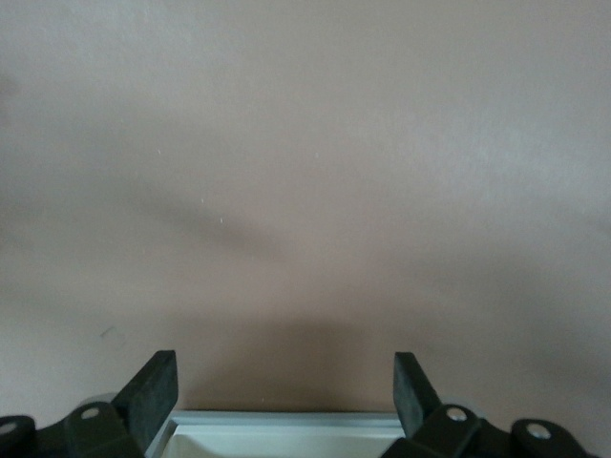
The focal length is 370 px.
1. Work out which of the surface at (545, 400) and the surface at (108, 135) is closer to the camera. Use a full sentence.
Measured from the camera, the closer of the surface at (545, 400) and the surface at (108, 135) is the surface at (108, 135).
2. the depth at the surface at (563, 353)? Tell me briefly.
The depth of the surface at (563, 353) is 378 mm.
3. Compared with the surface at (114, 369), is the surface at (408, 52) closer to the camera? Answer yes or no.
Yes.
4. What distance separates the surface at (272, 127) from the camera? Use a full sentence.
The range from the camera to the surface at (272, 127) is 334 mm.
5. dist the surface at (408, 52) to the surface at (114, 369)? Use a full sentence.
Taking depth into account, the surface at (408, 52) and the surface at (114, 369) are 429 mm apart.
